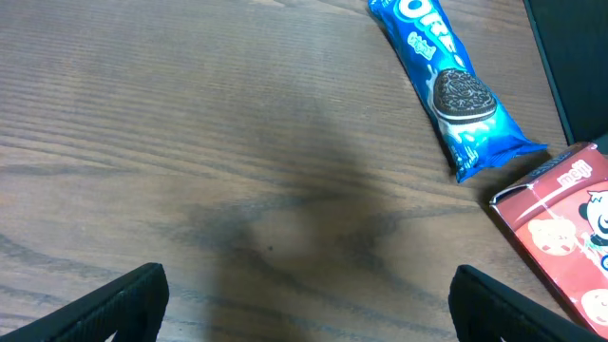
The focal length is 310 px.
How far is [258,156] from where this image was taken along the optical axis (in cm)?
22.0

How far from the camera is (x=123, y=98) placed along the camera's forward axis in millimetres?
233

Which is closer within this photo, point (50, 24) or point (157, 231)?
point (157, 231)

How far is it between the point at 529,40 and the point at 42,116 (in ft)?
1.364

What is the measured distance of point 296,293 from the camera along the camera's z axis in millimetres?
184

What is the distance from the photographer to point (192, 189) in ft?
0.679

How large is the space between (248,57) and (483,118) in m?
0.183

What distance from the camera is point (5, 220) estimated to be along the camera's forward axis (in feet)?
0.628

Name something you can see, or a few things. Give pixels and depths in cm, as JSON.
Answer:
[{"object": "Hello Panda box", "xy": [565, 228], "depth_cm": 17.1}, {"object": "Oreo pack", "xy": [451, 90], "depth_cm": 20.8}]

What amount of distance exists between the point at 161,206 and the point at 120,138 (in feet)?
0.209

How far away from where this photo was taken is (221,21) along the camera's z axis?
0.893 feet

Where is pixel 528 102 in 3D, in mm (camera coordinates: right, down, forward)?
(186, -58, 256)

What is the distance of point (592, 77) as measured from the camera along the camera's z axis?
0.753ft

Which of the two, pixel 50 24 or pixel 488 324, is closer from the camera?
pixel 488 324

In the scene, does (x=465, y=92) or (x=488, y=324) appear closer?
(x=488, y=324)

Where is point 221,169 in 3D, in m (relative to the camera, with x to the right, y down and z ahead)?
(-0.058, -0.001, 0.214)

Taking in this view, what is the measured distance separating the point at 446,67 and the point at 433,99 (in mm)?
22

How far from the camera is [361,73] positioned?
0.841 ft
